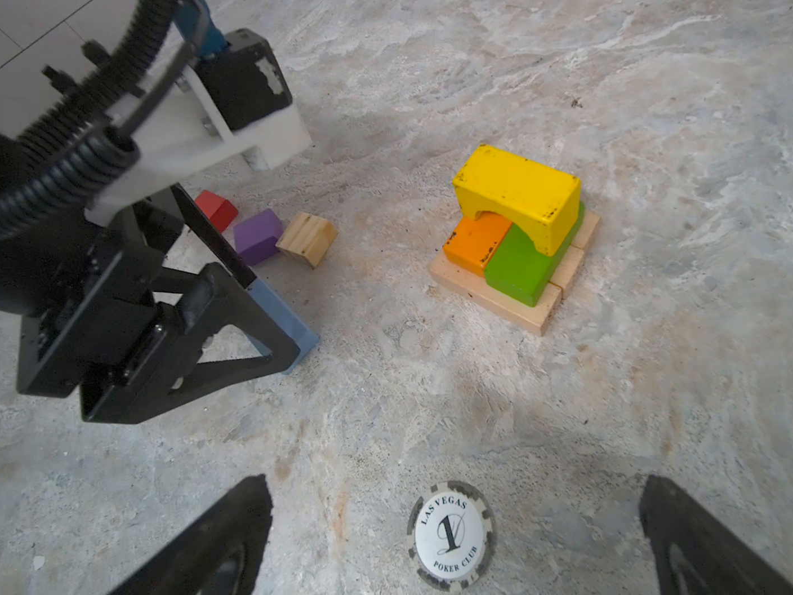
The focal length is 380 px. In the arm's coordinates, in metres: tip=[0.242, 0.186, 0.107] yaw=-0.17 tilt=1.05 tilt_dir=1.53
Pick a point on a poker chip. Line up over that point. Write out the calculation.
Poker chip: pixel (454, 536)
Spot straight below the gripper: (493, 518)
Error right in the picture ≈ -0.018 m
Error up in the picture ≈ -0.006 m
Picture right, in the arm's axes = (cos(yaw), sin(yaw)) = (cos(-0.17), sin(-0.17)) = (0.986, -0.169)
Picture up, in the arm's axes = (-sin(yaw), cos(yaw)) = (0.169, 0.986)
Move = error right × picture right + error up × picture up = -0.018 × (0.986, -0.169) + (-0.006) × (0.169, 0.986) = (-0.019, -0.003) m
Goal = tip + move = (0.242, 0.186) + (-0.019, -0.003) = (0.223, 0.183) m
Length of the move = √((-0.019)² + (-0.003)²) = 0.019 m
Lined up before the move (within 0.02 m)? 0.019 < 0.02, so yes
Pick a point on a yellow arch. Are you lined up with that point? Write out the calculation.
Yellow arch: pixel (516, 196)
Spot straight below the gripper: (493, 518)
Error right in the picture ≈ 0.027 m
Error up in the picture ≈ 0.122 m
Picture right, in the arm's axes = (cos(yaw), sin(yaw)) = (cos(-0.17), sin(-0.17)) = (0.986, -0.169)
Picture up, in the arm's axes = (-sin(yaw), cos(yaw)) = (0.169, 0.986)
Move = error right × picture right + error up × picture up = 0.027 × (0.986, -0.169) + 0.122 × (0.169, 0.986) = (0.047, 0.116) m
Goal = tip + move = (0.242, 0.186) + (0.047, 0.116) = (0.289, 0.302) m
Length of the move = √(0.047² + 0.116²) = 0.125 m
Lined up (within 0.02 m)? 0.125 ≥ 0.02, so no
